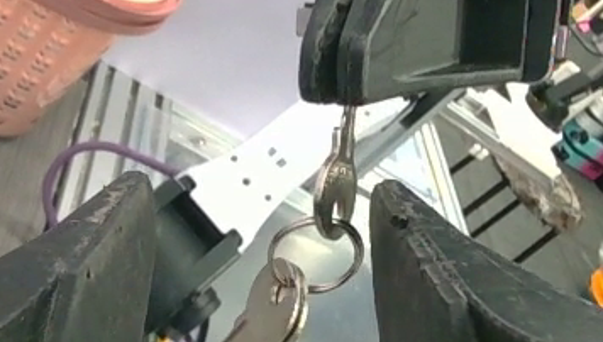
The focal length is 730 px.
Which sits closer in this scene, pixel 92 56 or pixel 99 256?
pixel 99 256

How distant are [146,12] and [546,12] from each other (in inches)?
14.10

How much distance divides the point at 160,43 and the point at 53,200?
22.0 cm

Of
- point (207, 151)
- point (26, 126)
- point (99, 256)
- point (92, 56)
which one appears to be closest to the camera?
point (99, 256)

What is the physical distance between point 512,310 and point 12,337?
1.98 inches

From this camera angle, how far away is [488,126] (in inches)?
54.78

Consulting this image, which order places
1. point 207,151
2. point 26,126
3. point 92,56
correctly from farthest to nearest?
point 207,151
point 26,126
point 92,56

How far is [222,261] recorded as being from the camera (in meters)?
0.45

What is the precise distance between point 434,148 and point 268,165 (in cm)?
75.4

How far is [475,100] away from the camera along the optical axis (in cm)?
140.9

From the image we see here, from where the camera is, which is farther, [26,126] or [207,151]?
[207,151]

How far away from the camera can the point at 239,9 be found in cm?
71.5

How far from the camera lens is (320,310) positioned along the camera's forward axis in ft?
2.44

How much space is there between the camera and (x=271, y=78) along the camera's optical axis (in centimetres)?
77.6

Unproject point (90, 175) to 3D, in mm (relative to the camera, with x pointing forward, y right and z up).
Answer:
(636, -185, -3)

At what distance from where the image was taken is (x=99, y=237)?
10.4cm

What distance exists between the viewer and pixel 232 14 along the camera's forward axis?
71.9 centimetres

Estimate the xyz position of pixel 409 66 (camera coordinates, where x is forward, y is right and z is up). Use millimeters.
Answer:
(156, 23, 22)

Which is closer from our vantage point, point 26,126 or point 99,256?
point 99,256

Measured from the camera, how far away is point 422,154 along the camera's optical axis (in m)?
1.15

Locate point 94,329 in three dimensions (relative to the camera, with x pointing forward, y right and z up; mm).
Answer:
(97, -27, -21)

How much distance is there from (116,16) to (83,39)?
1.64 inches

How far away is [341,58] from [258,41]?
624 mm
